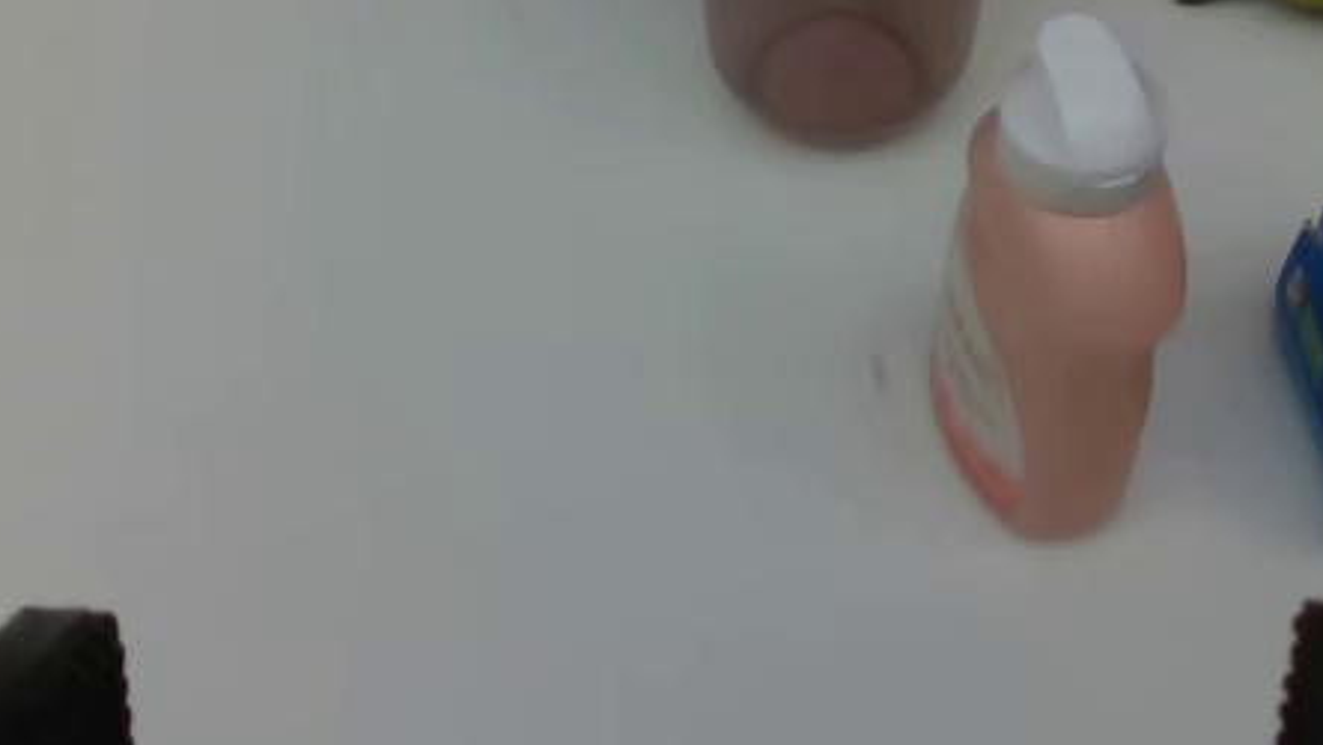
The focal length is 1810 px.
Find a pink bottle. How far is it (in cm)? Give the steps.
Pixel: (1056, 305)
Opposite edges: (950, 257), (1184, 302)
Apparent size = sqrt((1184 - 950)^2 + (302 - 257)^2) = 238 px
Physical size: about 3.6 cm
Depth = focal length * physical size / apparent size = 1810 * 3.6 / 238 = 27.4 cm
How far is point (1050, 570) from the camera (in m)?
0.307
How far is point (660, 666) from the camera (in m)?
0.300
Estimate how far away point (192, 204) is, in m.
0.357
